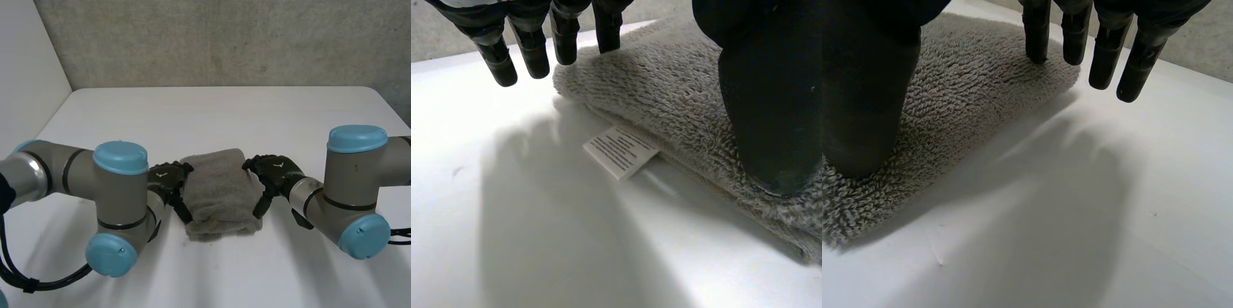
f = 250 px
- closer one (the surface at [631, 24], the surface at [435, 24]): The surface at [435, 24]
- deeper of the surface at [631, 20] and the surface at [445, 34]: The surface at [631, 20]
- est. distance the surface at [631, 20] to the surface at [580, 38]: 0.174 m
